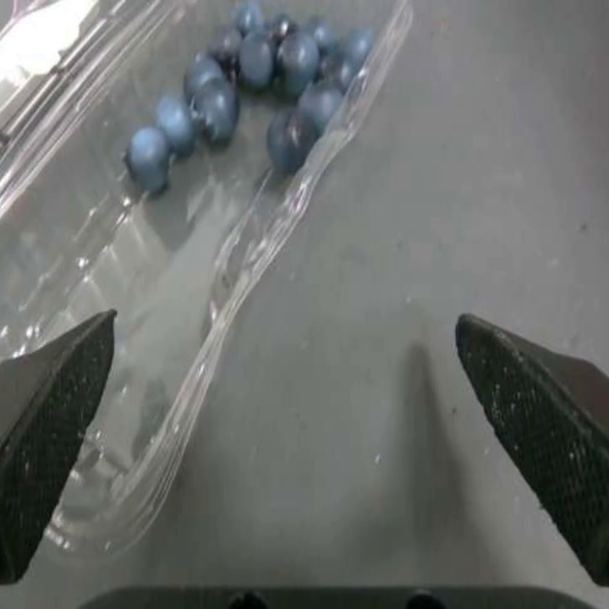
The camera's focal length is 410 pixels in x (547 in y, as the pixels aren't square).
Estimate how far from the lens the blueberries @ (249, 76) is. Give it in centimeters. 19.0 centimeters
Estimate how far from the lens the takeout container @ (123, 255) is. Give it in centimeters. 16.8 centimeters
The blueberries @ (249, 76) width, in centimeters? 1.6 centimeters
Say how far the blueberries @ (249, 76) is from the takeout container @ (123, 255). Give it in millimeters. 86 millimeters
